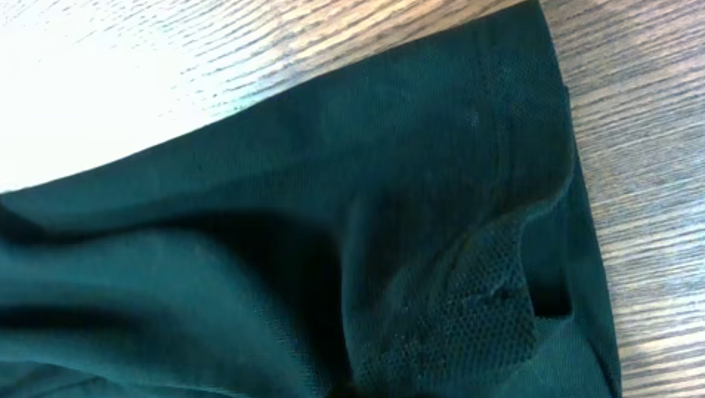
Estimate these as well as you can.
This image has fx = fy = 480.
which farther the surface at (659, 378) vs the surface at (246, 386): the surface at (246, 386)
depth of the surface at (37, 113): 20.4 centimeters
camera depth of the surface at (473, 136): 15.4 centimeters
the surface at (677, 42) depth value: 13.7 centimeters
